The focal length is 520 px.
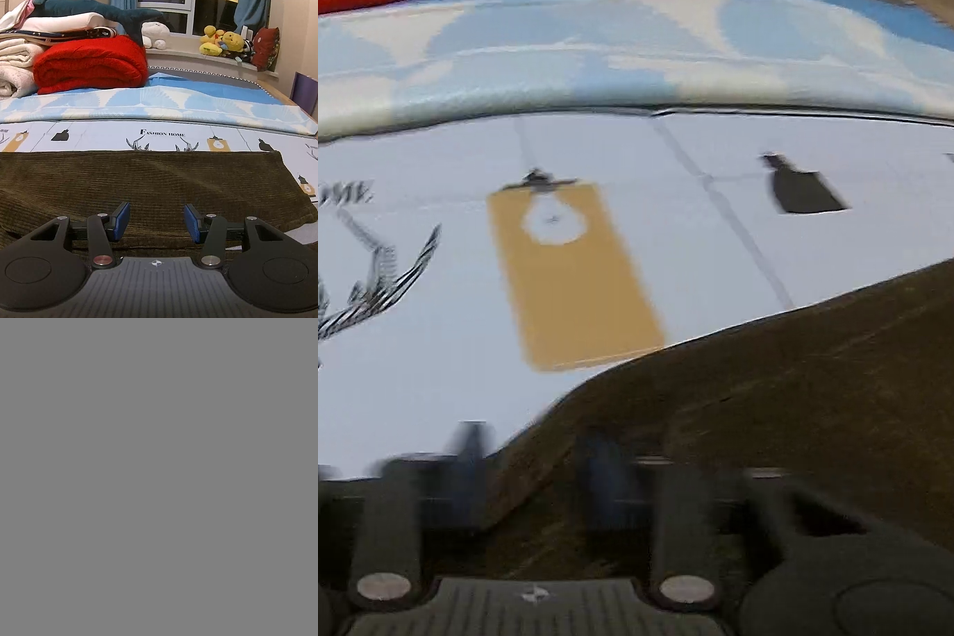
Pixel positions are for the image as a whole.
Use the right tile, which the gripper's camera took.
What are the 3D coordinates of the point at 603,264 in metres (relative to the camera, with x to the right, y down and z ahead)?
(-0.015, -0.024, 0.238)

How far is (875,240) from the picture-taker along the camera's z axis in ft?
0.974

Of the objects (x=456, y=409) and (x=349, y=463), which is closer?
(x=349, y=463)

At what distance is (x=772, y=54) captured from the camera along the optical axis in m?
0.469

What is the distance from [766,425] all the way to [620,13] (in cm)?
45.0

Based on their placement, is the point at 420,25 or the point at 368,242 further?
the point at 420,25

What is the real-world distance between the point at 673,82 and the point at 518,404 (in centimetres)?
28.2

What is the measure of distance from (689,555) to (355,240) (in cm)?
21.8

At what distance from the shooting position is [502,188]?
10.32 inches

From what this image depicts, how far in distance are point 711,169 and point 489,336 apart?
18.0 cm

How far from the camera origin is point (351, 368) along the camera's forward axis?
178 mm

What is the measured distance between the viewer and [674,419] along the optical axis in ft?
0.545

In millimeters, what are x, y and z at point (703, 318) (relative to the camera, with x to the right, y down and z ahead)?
(30, 0, 229)

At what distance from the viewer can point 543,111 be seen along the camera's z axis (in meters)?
0.324

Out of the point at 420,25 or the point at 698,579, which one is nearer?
the point at 698,579

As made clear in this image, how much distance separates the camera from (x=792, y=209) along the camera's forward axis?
29.9cm

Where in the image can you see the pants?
(866, 389)

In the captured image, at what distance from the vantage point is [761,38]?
48.9 cm
